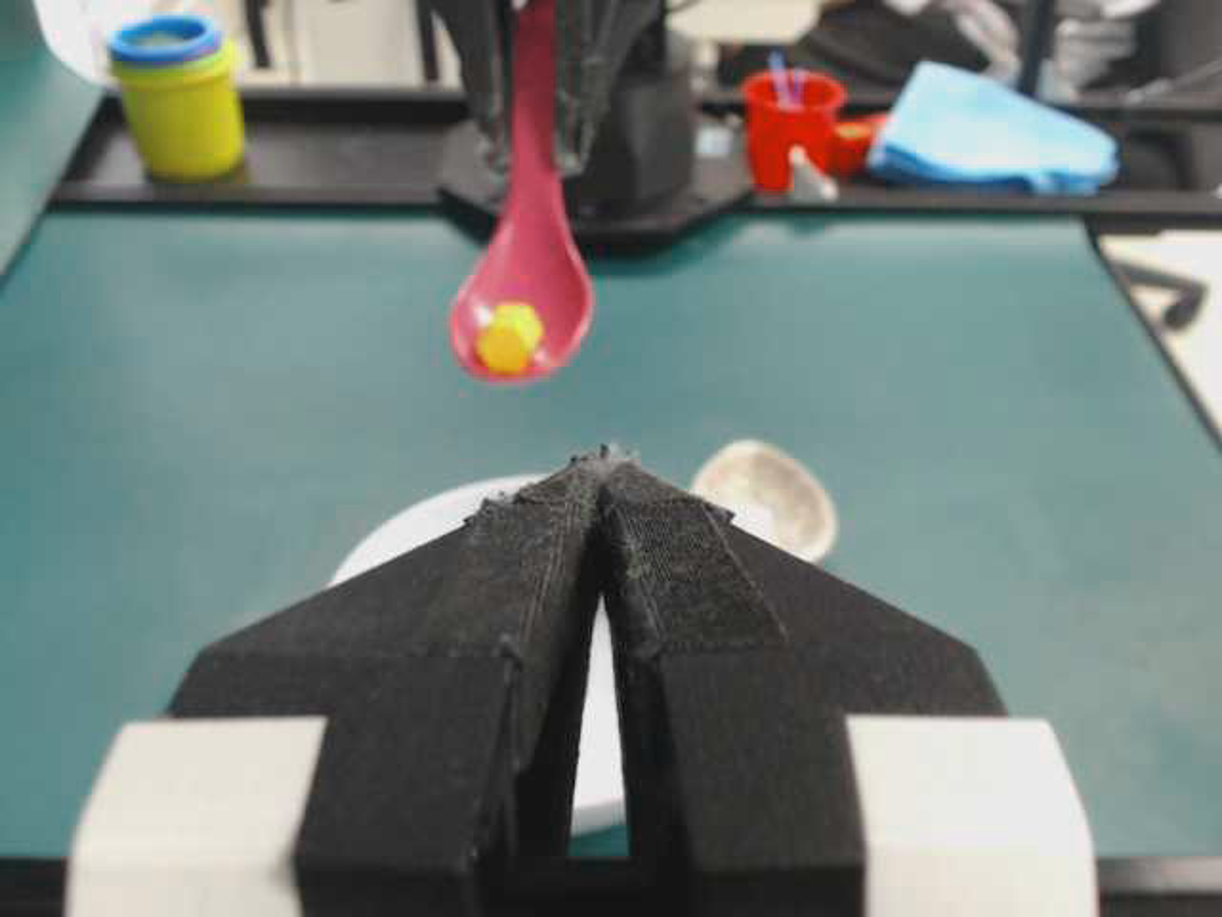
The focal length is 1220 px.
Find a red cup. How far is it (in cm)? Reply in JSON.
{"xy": [793, 119], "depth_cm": 78.3}
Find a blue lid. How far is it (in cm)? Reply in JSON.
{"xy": [136, 46], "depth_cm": 75.2}
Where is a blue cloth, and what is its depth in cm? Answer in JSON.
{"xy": [984, 130], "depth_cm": 84.8}
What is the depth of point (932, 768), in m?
0.056
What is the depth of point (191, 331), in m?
0.640
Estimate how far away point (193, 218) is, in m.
0.743
